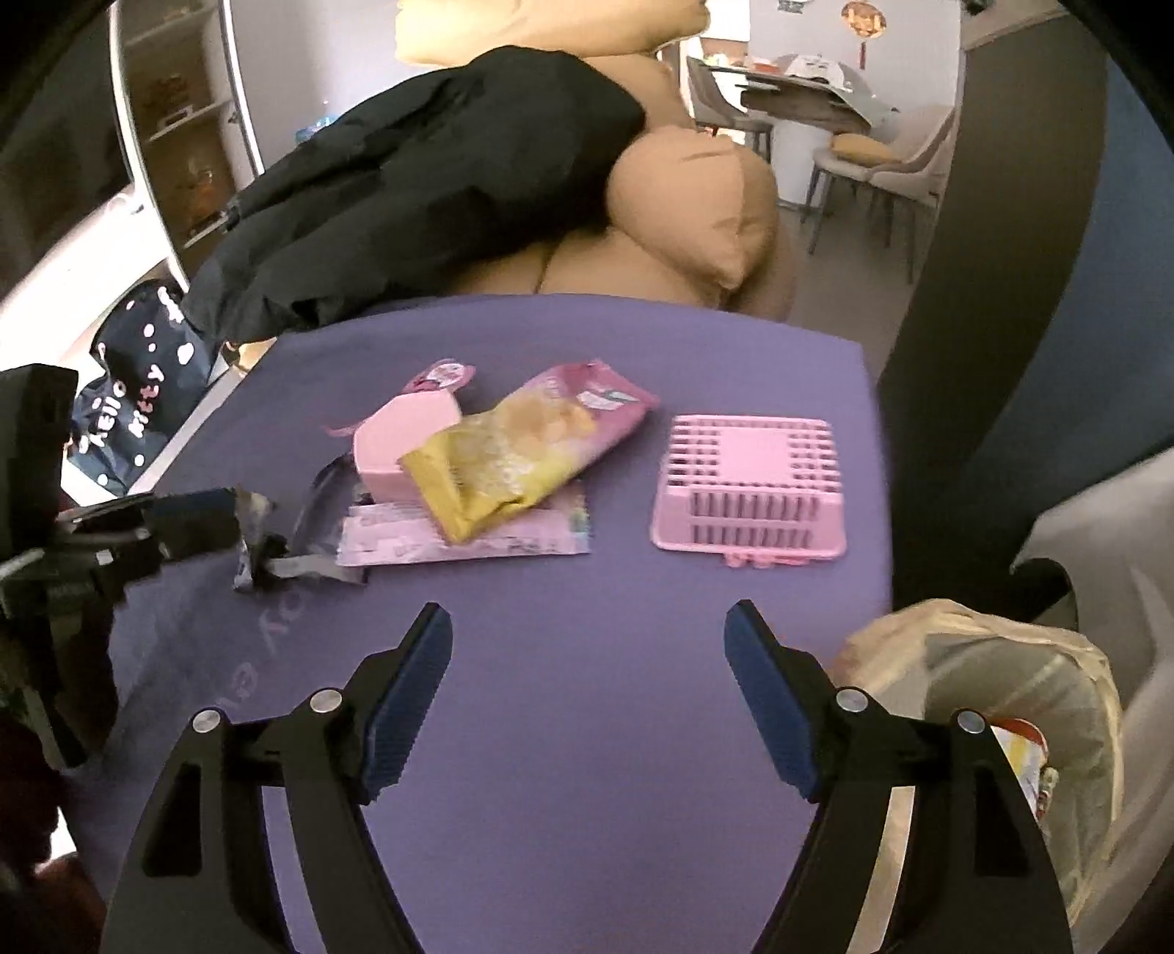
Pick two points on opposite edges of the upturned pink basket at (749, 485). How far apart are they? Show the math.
Physical span ≈ 6.3 cm
Opposite edges: (747, 565), (750, 415)
Span in pixels = √((750 - 747)² + (565 - 415)²) = 150 px
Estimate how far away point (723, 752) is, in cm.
13.5
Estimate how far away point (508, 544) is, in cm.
18.9
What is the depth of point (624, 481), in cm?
21.7
